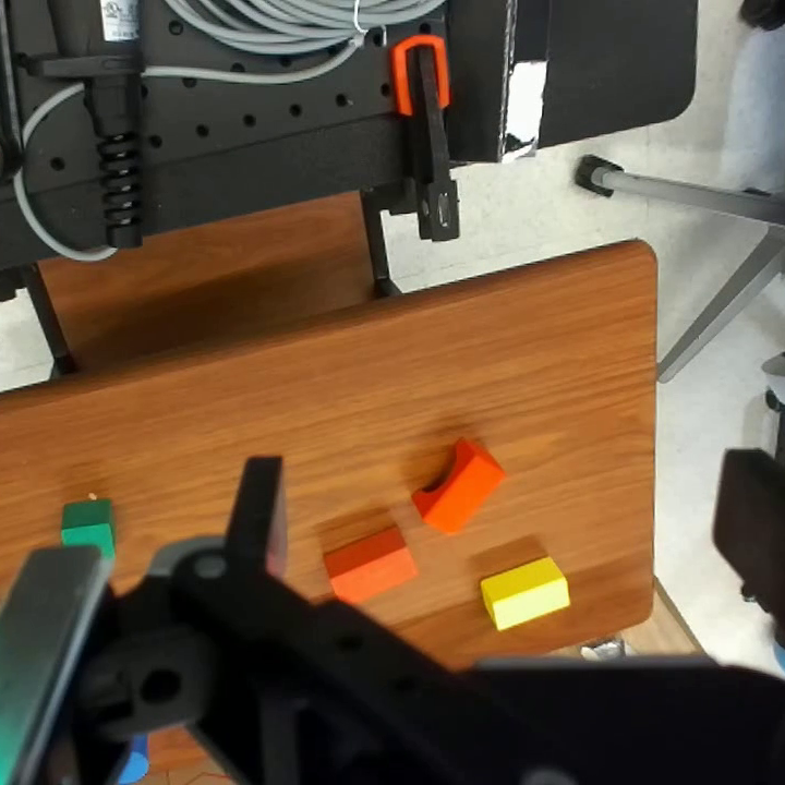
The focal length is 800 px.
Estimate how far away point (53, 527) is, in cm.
53.5
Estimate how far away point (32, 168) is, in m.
0.430
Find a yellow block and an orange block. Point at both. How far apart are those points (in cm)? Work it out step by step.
Yellow block: at (522, 592), depth: about 62.3 cm
Orange block: at (449, 503), depth: about 57.4 cm
Difference in the image plane: about 9.8 cm
Depth difference = 62.3 - 57.4 = 4.9 cm
Total distance = sqrt(difference in the image plane^2 + depth difference^2) = sqrt(9.8^2 + 4.9^2) = 11.0 cm
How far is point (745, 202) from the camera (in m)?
1.267
